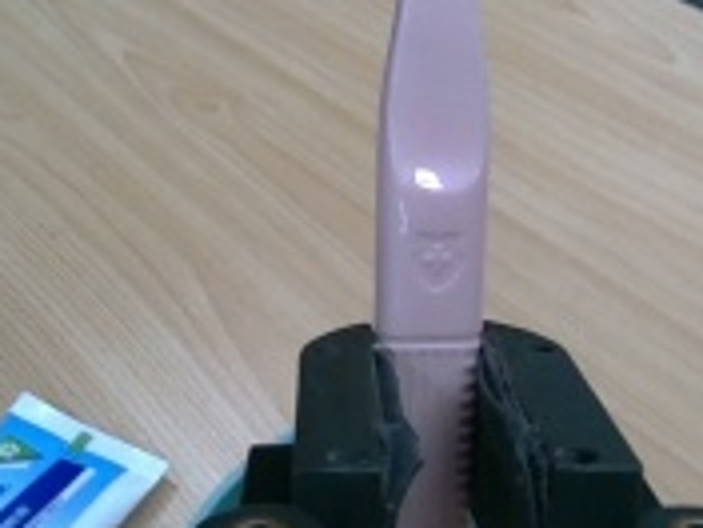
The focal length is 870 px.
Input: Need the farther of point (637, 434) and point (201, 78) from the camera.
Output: point (201, 78)
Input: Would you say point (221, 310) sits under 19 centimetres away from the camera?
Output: no
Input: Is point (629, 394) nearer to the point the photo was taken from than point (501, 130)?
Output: yes
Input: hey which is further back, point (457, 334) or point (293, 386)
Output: point (293, 386)
